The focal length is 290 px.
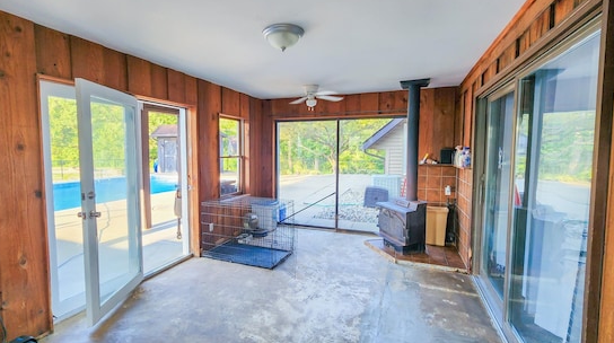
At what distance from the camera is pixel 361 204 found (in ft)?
18.2

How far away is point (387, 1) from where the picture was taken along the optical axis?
6.20 ft

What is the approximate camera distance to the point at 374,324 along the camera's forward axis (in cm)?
250

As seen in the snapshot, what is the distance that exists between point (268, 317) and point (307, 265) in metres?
1.22

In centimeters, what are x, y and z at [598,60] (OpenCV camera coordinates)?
(124, -48, 131)

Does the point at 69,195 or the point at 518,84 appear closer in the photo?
the point at 518,84

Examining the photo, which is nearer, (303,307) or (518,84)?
(518,84)

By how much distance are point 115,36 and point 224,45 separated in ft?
2.97

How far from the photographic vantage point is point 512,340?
2.22m

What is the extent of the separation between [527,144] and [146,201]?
5.13m

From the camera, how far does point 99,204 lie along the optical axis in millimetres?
2517

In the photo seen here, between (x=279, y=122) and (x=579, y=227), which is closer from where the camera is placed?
(x=579, y=227)

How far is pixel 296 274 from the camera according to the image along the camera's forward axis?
3.44 metres

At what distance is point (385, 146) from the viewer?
522 cm

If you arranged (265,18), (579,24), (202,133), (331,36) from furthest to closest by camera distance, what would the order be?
(202,133), (331,36), (265,18), (579,24)

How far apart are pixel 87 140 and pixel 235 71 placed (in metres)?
1.81

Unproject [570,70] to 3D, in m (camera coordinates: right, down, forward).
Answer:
(1.43, -0.55, 1.66)

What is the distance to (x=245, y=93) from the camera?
4842 millimetres

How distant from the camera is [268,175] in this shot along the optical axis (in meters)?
5.56

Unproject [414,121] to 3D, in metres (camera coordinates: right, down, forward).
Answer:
(1.48, -0.70, 4.10)

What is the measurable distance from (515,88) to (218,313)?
311 cm

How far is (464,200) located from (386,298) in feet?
5.87

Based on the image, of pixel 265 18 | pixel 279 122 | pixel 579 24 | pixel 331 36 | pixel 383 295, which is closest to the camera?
pixel 579 24
